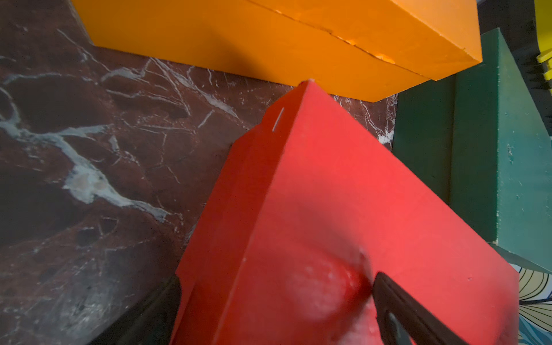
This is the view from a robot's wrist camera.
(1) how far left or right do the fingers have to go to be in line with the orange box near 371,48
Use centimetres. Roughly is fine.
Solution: right: 8 cm
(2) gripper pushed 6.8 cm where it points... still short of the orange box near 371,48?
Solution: yes
